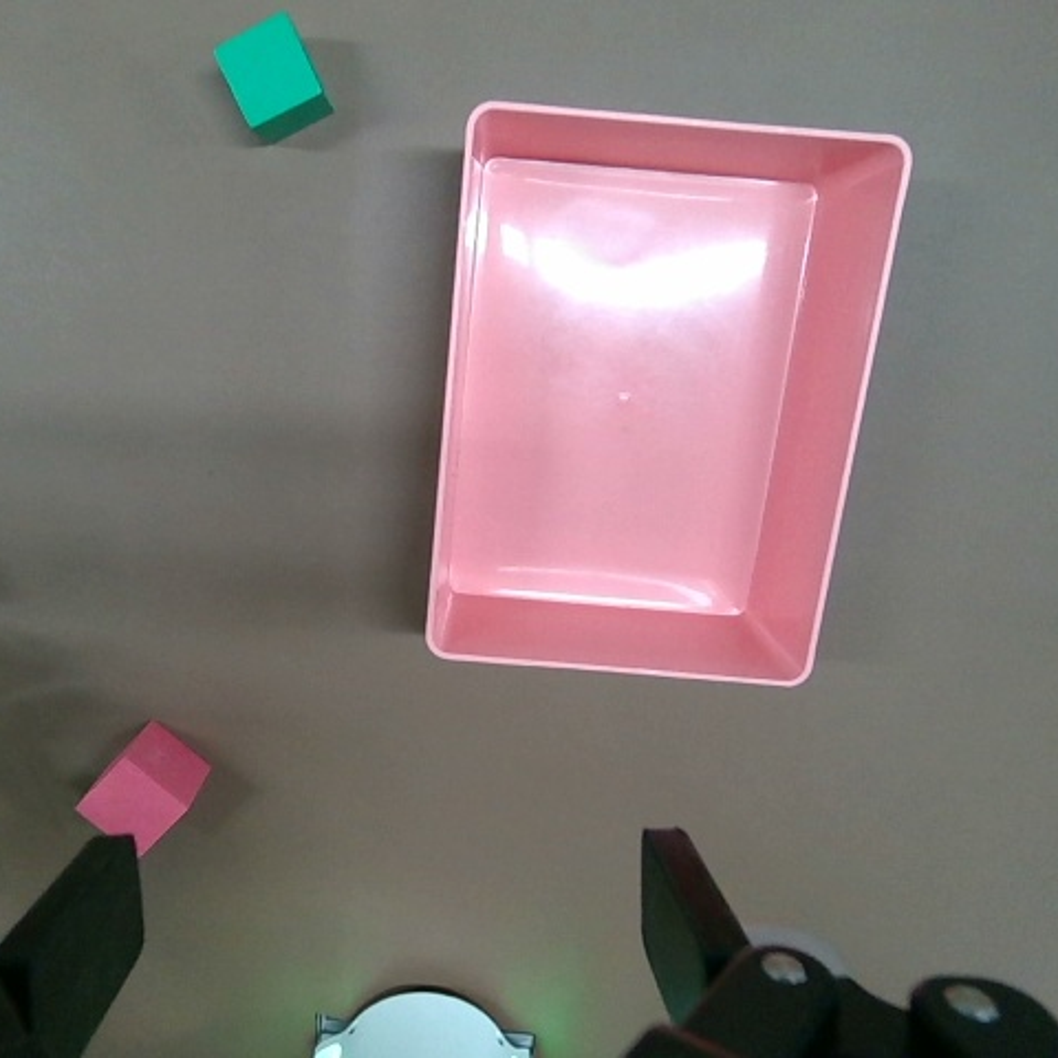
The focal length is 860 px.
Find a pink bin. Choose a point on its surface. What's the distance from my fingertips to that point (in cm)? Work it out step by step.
Where the fingertips would meet: at (391, 843), depth ~ 16.4 cm
Pink bin: at (457, 397), depth ~ 52.6 cm
Forward = object depth - fingertip depth = 52.6 - 16.4 = 36.2 cm
Right of the fingertips ~ 1.7 cm
Down from the fingertips ~ -14.3 cm
Total distance = sqrt(forward**2 + right**2 + down**2) = sqrt(36.2**2 + 1.7**2 + (-14.3)**2) = 39.0 cm
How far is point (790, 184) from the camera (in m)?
0.547
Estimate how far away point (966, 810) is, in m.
0.658
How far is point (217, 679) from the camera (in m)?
0.648
